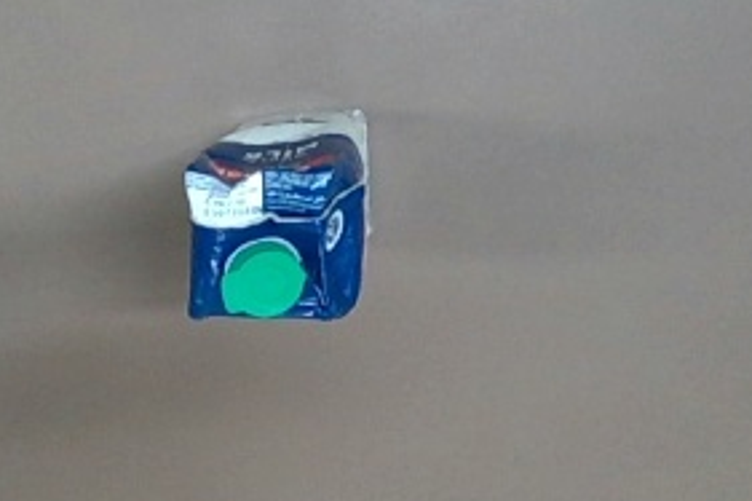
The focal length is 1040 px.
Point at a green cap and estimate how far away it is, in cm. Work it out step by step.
Location: (263, 274)
Edges: (223, 278), (303, 278)
Apparent span = 303 - 223 = 80 px
Physical span ≈ 3.3 cm
Distance = focal length · physical span / apparent span = 1040 · 3.3 / 80 = 42.9 cm
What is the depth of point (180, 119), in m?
0.621
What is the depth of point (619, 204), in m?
0.625
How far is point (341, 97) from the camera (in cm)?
61.8
